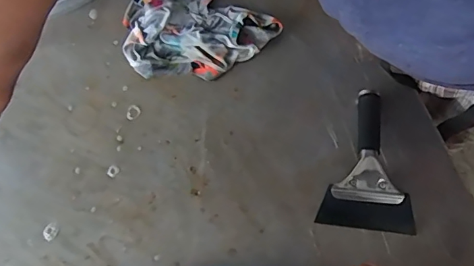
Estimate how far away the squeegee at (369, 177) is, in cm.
59.2
